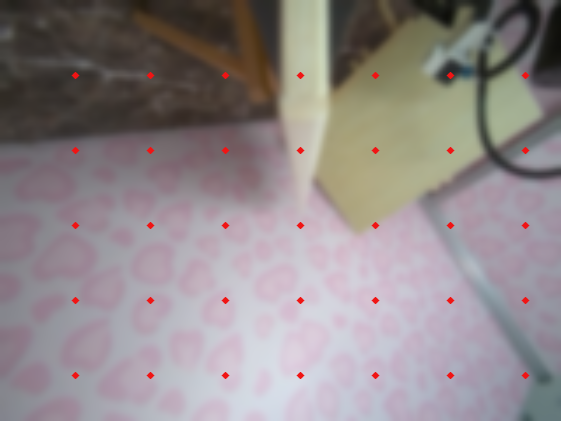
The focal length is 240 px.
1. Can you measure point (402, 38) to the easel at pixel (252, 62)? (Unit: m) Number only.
0.462
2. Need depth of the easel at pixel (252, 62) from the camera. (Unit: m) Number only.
0.166
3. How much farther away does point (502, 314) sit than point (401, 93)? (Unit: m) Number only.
0.160
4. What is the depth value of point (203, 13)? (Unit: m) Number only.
0.368
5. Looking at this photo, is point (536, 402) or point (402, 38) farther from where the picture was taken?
point (536, 402)
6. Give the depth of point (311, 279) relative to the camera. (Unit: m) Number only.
0.537
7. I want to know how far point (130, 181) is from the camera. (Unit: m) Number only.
0.492
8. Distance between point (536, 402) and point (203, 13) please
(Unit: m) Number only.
1.112
